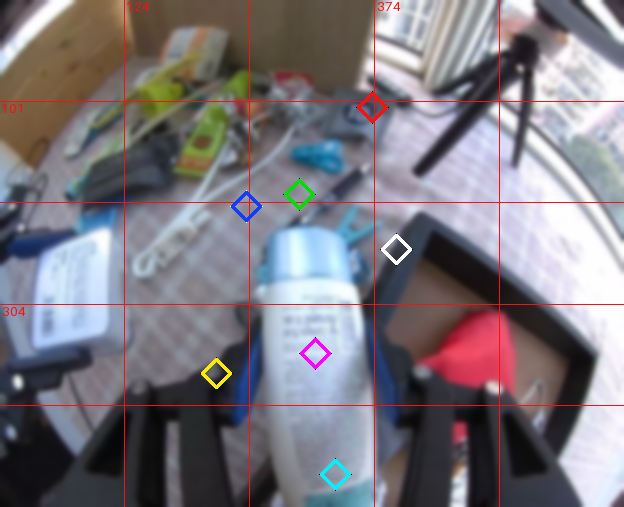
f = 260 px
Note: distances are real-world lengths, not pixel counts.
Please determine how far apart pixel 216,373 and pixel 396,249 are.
15.5 centimeters
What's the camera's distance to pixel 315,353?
8.8 centimeters
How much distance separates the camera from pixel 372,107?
24.6 centimeters
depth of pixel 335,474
6.8 centimeters
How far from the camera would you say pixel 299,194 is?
23.6 centimeters
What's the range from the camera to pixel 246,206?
23.4 centimeters
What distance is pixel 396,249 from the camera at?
18.8 centimeters
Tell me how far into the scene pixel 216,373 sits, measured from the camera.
7.3 centimeters
